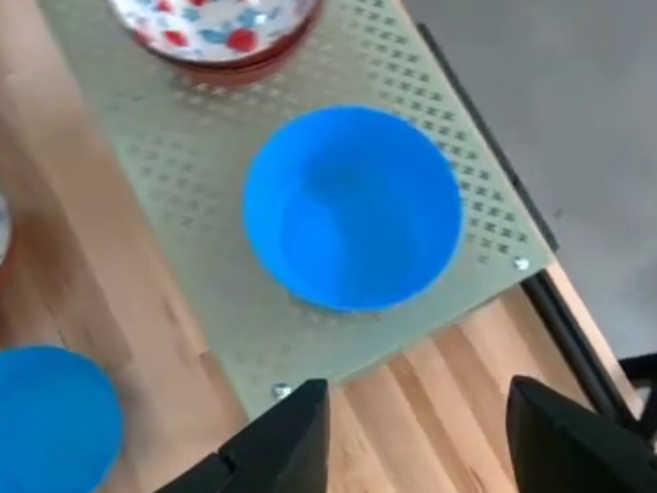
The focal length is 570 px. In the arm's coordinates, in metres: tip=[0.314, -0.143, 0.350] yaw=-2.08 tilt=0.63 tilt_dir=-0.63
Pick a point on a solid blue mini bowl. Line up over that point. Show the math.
Solid blue mini bowl: at (30, 432)
Going straight down, the gripper lands at: (342, 442)
Error right in the image ~ -0.237 m
Error up in the image ~ 0.004 m
Image right, in the arm's axes = (cos(yaw), sin(yaw)) = (cos(-2.08), sin(-2.08)) = (-0.487, -0.873)
Image up, in the arm's axes = (-sin(yaw), cos(yaw)) = (0.873, -0.487)
Move = error right * image right + error up * image up = -0.237 * (-0.487, -0.873) + 0.004 * (0.873, -0.487) = (0.119, 0.205) m
New position = tip + move = (0.314, -0.143) + (0.119, 0.205) = (0.433, 0.062) m
Distance to move = sqrt(0.119**2 + 0.205**2) = 0.237 m
Lined up already (within 0.02 m)? 0.237 >= 0.02, so no
